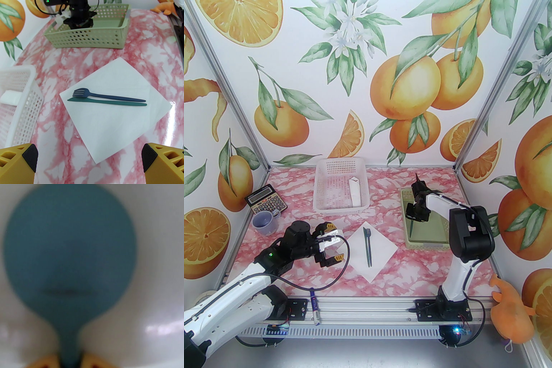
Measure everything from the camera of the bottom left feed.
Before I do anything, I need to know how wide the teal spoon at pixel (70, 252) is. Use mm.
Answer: 41mm, roughly.
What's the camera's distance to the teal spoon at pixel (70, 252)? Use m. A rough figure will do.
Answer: Close to 0.07m.
